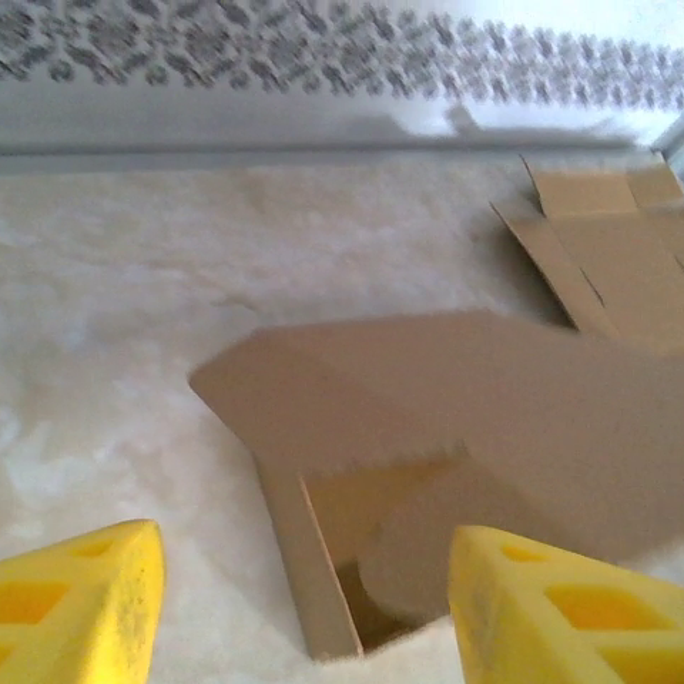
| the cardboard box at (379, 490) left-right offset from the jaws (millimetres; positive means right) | +41 |
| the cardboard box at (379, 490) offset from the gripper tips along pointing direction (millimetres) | 178 |
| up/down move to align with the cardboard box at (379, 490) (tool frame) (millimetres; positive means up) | -139 |
